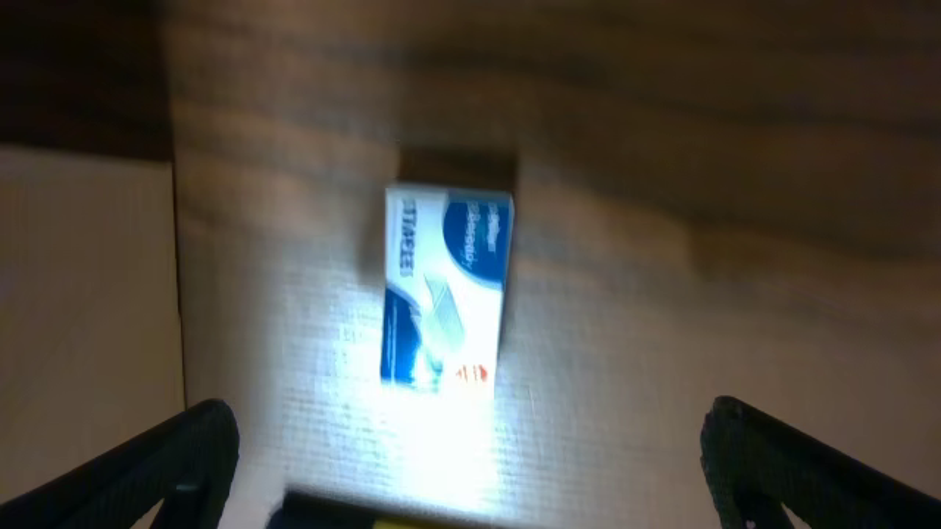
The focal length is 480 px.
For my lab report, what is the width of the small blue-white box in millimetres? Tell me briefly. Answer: For the small blue-white box, the width is 29 millimeters.
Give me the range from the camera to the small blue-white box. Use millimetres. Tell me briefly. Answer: Looking through the camera, the small blue-white box is about 114 millimeters away.
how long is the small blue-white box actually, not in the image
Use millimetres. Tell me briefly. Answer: The real-world length of the small blue-white box comes to approximately 53 millimeters.
